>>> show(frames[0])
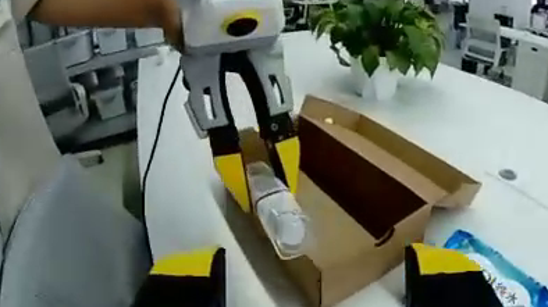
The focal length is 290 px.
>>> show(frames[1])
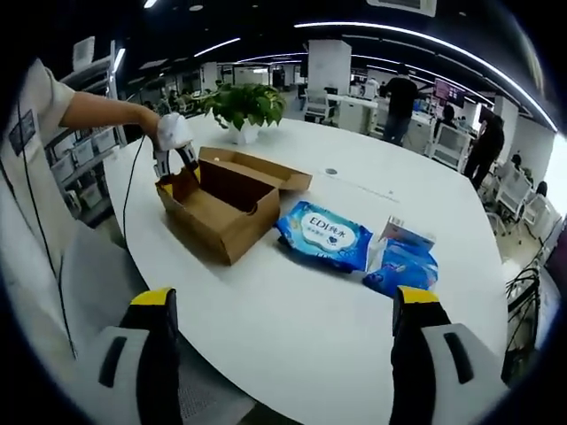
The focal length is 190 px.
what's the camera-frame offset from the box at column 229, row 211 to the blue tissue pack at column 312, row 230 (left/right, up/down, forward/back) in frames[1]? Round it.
Right: 19 centimetres, down: 3 centimetres, back: 10 centimetres
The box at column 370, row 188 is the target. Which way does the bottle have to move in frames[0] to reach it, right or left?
Right
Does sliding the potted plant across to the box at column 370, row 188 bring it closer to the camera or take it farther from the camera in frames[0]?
Closer
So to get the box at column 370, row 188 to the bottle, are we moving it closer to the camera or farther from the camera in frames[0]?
Closer
